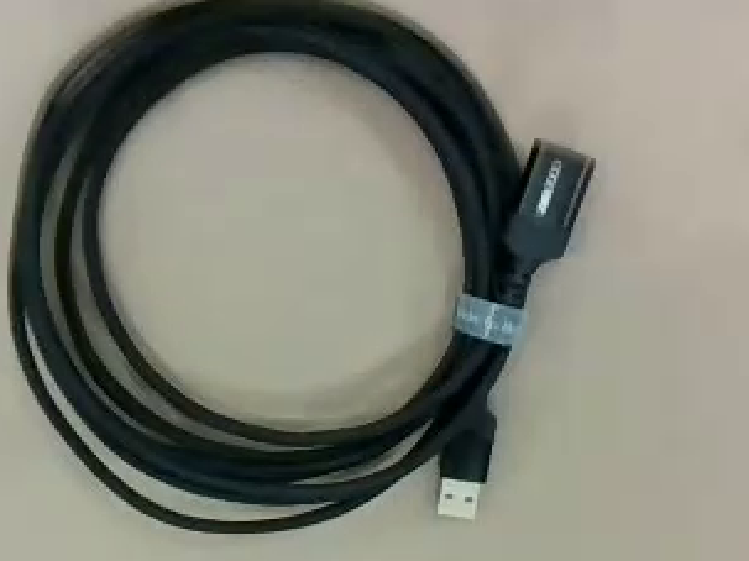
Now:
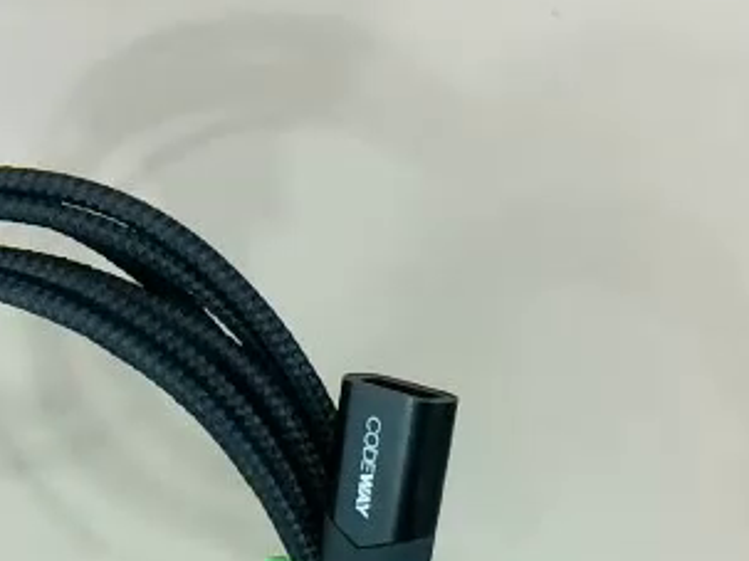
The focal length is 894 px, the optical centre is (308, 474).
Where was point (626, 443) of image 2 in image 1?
[624, 380]
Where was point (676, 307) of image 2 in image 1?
[707, 279]
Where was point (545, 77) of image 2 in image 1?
[678, 48]
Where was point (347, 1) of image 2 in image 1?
out of view
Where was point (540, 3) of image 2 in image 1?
out of view
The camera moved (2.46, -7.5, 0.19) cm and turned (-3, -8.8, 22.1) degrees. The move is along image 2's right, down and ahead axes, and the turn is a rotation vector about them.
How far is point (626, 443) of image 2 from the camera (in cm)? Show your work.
Same point in image 1: (624, 380)
Lens distortion: too large to triangulate
Depth ≈ 24.1 cm
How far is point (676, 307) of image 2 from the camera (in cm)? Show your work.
Same point in image 1: (707, 279)
Lens distortion: too large to triangulate
Depth ≈ 22.3 cm
